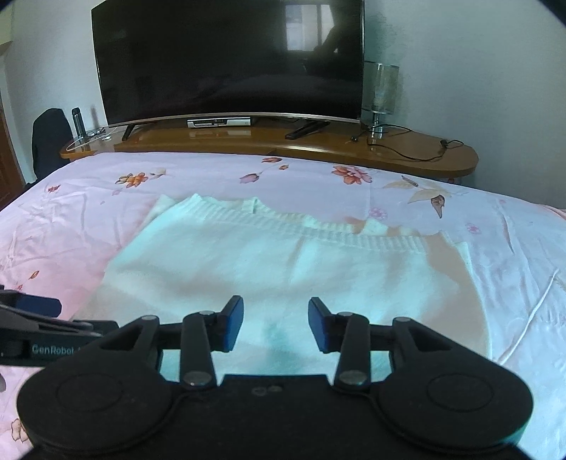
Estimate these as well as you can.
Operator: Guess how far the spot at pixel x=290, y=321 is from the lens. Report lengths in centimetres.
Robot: around 21.0 cm
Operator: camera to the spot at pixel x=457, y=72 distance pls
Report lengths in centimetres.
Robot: around 70.6 cm
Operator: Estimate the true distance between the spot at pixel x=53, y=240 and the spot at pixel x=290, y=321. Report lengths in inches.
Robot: around 14.9 in
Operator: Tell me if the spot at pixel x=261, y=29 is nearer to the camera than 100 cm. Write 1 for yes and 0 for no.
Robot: 1
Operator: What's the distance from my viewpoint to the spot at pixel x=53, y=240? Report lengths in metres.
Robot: around 0.301 m
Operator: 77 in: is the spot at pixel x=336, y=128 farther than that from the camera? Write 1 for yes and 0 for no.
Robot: 0
